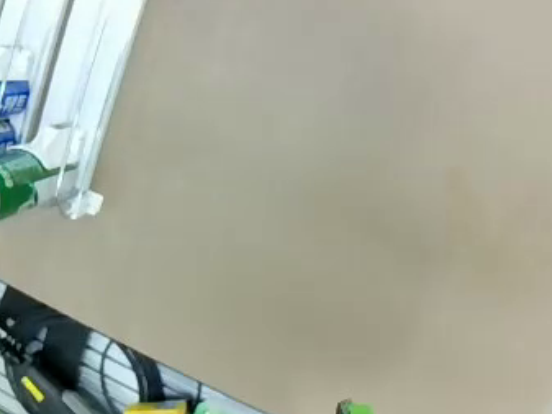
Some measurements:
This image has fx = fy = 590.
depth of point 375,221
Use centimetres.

50.4

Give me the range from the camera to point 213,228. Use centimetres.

53.1

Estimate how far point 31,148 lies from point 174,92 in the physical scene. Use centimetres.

13.3

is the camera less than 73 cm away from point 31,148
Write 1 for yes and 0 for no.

1

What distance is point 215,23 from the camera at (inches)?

19.3

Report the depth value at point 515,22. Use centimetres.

44.9

